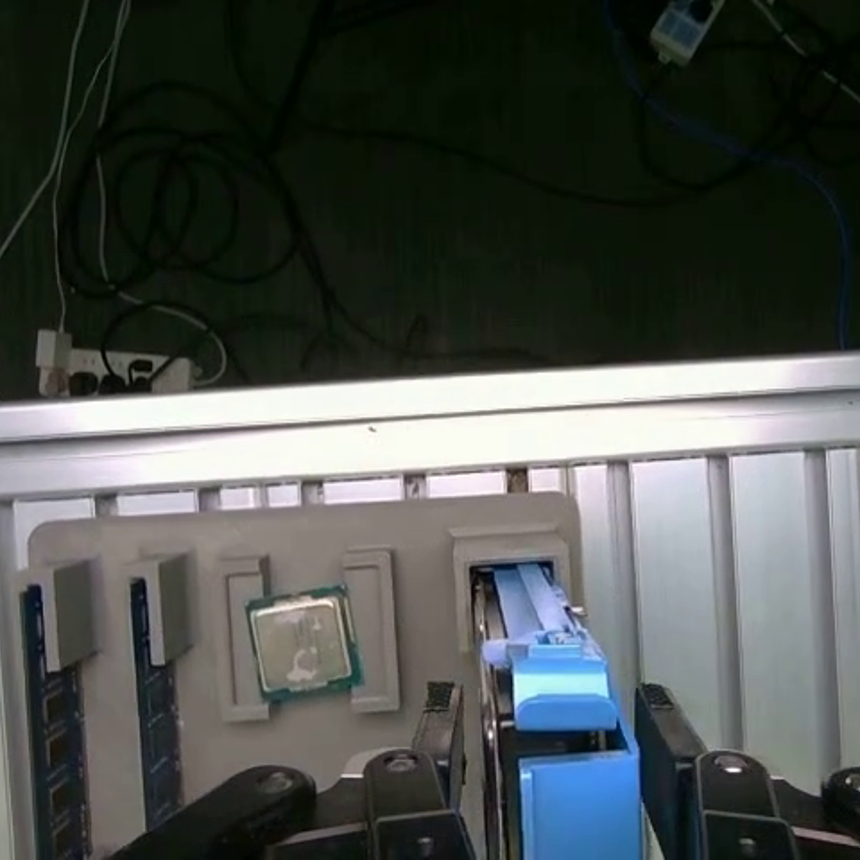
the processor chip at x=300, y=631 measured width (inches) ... 1.4
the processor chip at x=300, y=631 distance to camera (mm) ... 255
